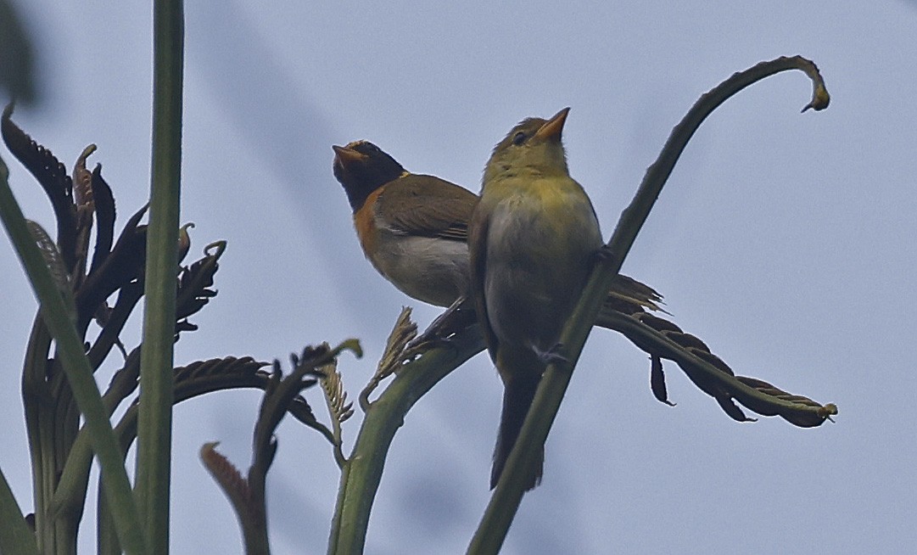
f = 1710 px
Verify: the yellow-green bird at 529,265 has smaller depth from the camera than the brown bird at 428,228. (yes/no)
Yes
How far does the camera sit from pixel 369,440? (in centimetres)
33.6cm
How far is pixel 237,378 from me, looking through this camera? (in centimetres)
34.0cm
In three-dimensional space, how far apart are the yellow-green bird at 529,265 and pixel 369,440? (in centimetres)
17.3cm
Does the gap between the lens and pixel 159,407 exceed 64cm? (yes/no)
No
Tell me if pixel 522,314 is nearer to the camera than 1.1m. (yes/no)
Yes
